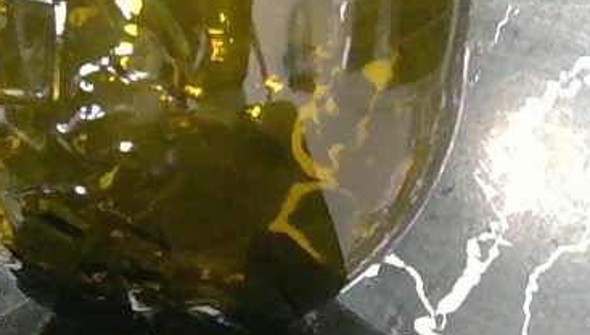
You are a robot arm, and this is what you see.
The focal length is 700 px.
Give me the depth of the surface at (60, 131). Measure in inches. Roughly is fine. 3
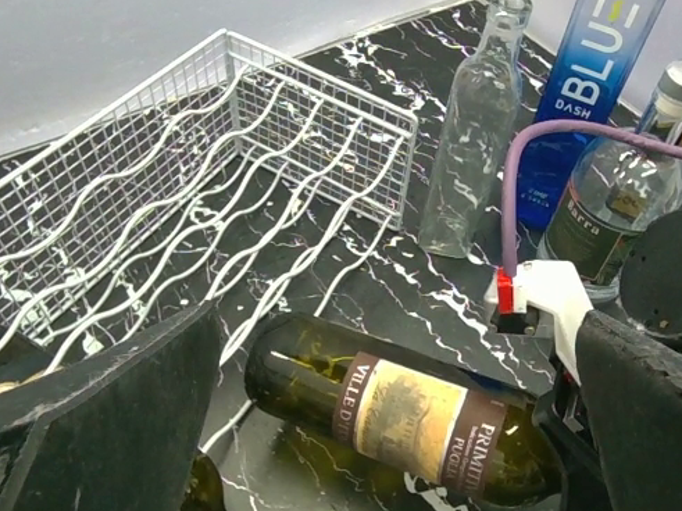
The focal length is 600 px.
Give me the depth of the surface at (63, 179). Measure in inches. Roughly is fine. 25
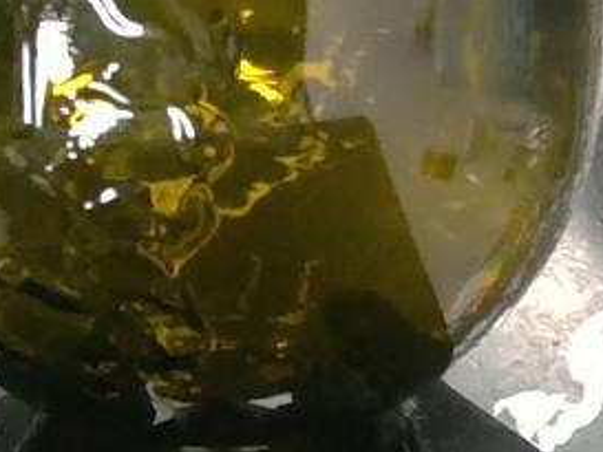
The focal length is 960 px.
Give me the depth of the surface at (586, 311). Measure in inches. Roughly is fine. 13
